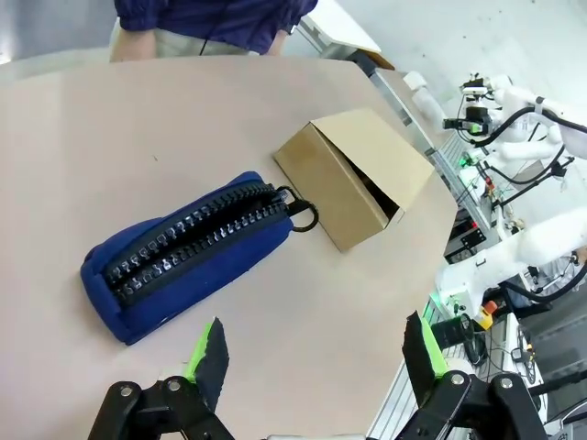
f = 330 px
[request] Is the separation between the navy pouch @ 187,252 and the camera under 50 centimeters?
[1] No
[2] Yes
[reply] [2]
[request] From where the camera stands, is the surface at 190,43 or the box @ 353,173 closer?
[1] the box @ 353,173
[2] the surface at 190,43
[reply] [1]
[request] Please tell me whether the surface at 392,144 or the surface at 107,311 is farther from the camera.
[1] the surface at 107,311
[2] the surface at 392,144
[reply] [2]
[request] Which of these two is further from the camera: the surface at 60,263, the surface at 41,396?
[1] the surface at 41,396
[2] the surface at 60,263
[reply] [2]
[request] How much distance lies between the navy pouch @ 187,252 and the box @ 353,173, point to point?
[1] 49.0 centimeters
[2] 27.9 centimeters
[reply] [2]
